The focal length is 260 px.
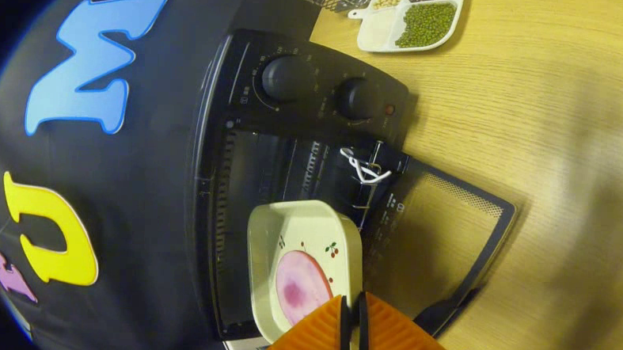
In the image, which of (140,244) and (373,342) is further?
(140,244)

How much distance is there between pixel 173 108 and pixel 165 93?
0.04m

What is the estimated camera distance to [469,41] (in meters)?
0.18

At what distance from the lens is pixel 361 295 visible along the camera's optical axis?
12.3 cm

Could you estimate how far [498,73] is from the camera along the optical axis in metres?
0.15

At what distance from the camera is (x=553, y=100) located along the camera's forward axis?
0.374 ft

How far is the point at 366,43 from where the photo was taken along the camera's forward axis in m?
0.29

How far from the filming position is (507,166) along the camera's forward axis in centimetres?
15.3

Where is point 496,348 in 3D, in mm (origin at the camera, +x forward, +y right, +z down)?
(123, 155, 172)

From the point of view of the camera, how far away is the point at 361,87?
18.6cm

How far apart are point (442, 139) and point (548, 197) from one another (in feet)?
0.38

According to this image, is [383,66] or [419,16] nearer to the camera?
[419,16]

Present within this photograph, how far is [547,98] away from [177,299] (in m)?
0.88

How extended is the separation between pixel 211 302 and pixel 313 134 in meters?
0.21

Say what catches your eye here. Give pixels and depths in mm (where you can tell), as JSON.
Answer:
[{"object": "food", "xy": [298, 287], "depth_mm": 180}, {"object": "white string", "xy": [362, 172]}, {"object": "desk", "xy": [576, 139]}, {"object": "door", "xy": [442, 234], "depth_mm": 158}, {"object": "bean tray", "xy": [415, 9], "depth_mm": 213}, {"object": "plate", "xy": [304, 250], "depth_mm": 184}]

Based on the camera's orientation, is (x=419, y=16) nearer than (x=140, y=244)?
Yes

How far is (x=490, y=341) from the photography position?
0.13 metres

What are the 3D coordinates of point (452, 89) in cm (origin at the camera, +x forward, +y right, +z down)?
(19.8, 12.8, -9.5)
